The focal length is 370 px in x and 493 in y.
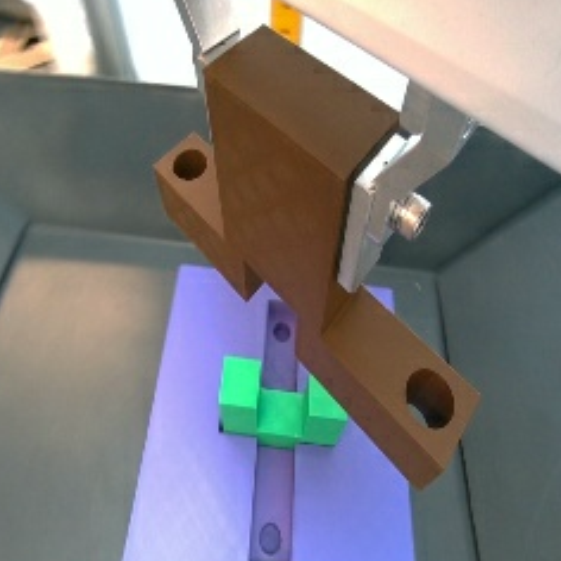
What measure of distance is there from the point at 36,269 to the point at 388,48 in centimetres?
49.0

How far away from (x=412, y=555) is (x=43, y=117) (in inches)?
18.58

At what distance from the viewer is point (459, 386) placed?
15.0 centimetres

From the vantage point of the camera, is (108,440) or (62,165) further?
(62,165)

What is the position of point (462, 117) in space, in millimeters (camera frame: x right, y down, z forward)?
(42, -28, 87)

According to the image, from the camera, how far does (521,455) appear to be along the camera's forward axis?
13.45 inches

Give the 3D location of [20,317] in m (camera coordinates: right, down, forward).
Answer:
(-0.301, 0.032, 0.416)

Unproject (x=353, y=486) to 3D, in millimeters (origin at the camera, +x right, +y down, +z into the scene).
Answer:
(61, 131, 315)

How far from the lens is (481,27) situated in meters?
0.06

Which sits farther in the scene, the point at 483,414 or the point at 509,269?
the point at 509,269

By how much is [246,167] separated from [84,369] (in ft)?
1.15

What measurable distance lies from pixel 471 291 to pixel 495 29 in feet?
1.35

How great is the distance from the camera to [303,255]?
0.13 meters

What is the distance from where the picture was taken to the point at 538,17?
58 mm

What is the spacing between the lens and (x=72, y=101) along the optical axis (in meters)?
0.37

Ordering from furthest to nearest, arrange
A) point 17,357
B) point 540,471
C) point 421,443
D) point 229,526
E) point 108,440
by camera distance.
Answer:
point 17,357 → point 108,440 → point 540,471 → point 229,526 → point 421,443

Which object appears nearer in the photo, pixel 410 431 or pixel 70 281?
pixel 410 431

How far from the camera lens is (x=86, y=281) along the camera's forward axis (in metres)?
0.44

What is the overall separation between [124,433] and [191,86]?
0.905 ft

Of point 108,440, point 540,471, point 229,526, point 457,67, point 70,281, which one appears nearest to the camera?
point 457,67

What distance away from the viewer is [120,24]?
41.2cm

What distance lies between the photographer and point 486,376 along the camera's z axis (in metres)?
0.39
